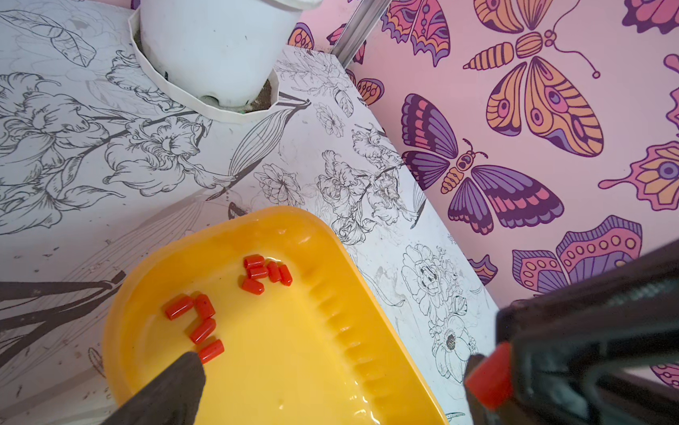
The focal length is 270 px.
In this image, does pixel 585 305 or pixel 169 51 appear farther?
pixel 169 51

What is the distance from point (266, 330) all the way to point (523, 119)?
485 mm

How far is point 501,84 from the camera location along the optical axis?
0.453m

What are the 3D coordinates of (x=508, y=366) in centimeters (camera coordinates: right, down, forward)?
(4.5, 3.8, 7.2)

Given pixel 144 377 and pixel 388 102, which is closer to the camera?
pixel 144 377

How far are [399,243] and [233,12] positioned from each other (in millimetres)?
319

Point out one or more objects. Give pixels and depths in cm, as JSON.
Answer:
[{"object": "tray", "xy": [297, 376], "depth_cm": 22.3}]

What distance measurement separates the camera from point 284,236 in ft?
0.785

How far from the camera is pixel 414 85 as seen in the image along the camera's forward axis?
21.33 inches

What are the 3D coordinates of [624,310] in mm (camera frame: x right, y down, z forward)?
(64, 21, 61)

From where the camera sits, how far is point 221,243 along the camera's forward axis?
18.9 cm

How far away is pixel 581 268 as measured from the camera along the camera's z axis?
1.463ft

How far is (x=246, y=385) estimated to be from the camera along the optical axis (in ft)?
0.646

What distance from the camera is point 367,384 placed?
0.813ft

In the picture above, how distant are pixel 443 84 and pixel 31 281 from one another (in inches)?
22.78

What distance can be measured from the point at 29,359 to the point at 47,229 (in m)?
0.075

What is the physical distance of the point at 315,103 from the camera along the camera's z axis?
0.438 meters

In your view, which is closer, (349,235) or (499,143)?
(349,235)
